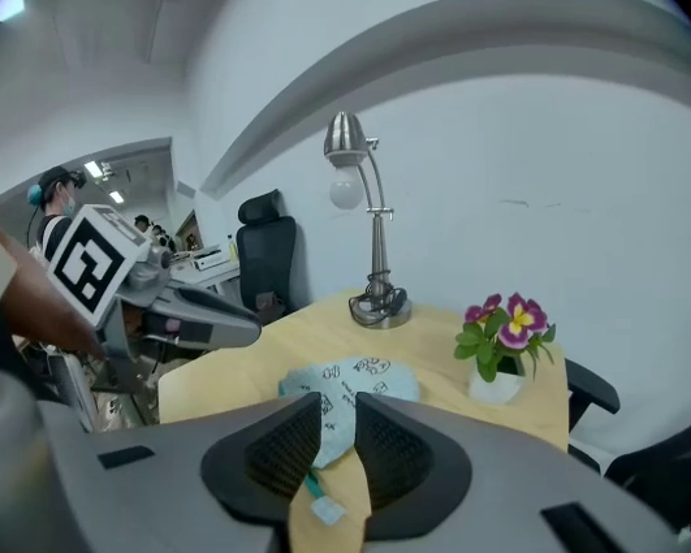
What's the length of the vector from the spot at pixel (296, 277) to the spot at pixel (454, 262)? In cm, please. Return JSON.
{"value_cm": 89.4}
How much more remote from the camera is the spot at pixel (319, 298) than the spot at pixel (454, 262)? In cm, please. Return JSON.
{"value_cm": 52.9}
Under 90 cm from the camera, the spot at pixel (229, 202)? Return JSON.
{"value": false}
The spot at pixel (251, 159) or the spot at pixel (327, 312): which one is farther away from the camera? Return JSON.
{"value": "spot at pixel (251, 159)"}
